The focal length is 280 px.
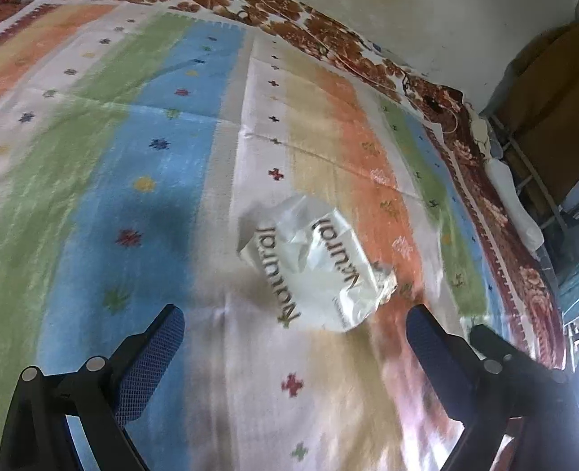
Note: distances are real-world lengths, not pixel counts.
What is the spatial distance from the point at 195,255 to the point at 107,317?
94 mm

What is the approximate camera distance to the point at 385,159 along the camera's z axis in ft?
1.599

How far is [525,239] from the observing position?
0.676 metres

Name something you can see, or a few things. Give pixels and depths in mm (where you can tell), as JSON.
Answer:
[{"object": "striped bed cover", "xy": [110, 186], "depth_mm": 220}, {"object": "white cable", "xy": [335, 56]}, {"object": "yellow cloth", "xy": [568, 84]}, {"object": "crumpled white wrapper", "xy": [317, 268], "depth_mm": 220}]

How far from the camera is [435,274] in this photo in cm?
38.6

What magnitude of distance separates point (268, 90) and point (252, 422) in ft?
1.518

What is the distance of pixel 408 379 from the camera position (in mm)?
261

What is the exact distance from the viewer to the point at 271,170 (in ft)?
1.067

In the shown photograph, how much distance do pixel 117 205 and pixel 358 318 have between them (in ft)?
0.805

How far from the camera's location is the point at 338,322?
238 millimetres

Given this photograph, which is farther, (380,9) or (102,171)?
(380,9)

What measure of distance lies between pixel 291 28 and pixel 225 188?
0.671 m

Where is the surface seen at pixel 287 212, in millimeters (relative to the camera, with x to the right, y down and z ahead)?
(-1, -18, 209)

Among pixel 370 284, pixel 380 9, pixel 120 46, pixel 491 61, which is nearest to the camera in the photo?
pixel 370 284

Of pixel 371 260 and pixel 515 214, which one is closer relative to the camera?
pixel 371 260

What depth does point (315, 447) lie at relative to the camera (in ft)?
0.586

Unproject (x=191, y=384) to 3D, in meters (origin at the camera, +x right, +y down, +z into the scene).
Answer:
(-0.072, 0.108, 0.171)

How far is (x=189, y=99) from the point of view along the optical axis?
327 millimetres
